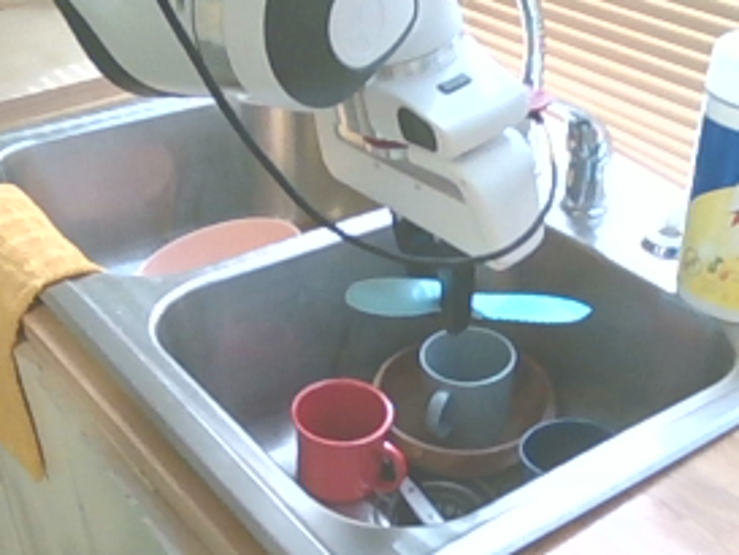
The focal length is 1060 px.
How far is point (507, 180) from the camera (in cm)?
60.9
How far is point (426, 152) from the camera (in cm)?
62.1
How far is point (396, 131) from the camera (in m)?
0.619
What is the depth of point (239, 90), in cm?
54.1
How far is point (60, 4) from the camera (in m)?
0.548
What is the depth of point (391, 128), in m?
0.620
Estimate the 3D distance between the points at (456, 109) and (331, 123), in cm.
15.4
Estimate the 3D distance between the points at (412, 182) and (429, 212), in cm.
2.1
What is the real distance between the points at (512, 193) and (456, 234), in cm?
6.2
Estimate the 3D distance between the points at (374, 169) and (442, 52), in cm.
12.0
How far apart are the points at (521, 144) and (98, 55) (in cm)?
23.8
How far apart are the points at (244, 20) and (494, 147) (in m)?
0.167
